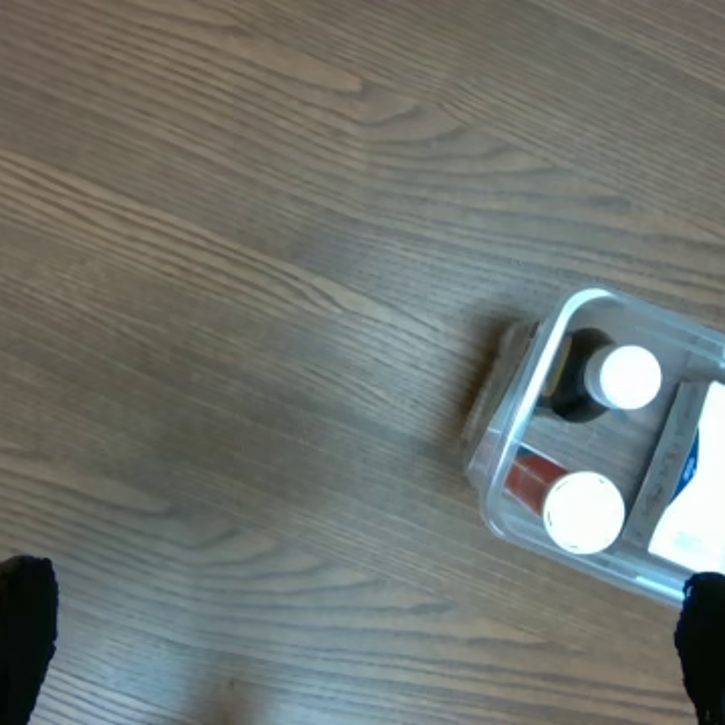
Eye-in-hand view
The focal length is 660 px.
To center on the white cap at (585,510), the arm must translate right.
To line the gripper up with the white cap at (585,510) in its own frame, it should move 9.2 cm right and 10.2 cm down.
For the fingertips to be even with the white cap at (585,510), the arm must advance 14.7 cm.
